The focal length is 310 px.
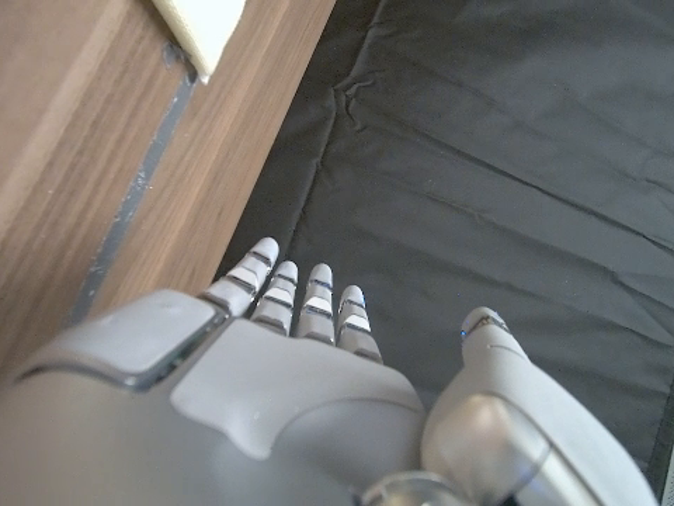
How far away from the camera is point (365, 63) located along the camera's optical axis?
54.3cm

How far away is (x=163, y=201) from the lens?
0.894ft

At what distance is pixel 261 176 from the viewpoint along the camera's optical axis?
510 mm

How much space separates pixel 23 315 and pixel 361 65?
1.756 feet

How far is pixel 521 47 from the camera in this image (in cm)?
57.2

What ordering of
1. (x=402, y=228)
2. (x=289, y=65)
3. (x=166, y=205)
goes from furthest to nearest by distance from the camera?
(x=402, y=228) → (x=289, y=65) → (x=166, y=205)

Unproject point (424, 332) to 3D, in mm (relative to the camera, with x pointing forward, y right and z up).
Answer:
(511, 146, -122)

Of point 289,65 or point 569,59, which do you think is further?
point 569,59

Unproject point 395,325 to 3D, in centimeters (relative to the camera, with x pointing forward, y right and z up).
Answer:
(50.7, 9.6, -11.0)

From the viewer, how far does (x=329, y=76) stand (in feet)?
1.755

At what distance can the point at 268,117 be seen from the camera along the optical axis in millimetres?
452

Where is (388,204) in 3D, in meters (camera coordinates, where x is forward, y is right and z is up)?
(0.523, 0.086, 0.075)

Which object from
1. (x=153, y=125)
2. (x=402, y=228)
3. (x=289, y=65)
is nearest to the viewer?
(x=153, y=125)

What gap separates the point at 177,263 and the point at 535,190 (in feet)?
1.898

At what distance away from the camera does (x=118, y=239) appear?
0.774 ft

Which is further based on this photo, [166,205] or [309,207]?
[309,207]

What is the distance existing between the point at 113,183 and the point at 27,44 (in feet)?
0.279

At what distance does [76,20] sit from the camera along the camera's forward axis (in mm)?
150

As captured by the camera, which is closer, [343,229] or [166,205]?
[166,205]

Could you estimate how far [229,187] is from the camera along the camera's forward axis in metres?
0.407

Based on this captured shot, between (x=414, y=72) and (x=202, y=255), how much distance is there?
448 millimetres

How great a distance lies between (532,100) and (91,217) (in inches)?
26.34

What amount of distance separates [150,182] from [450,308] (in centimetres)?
45.2
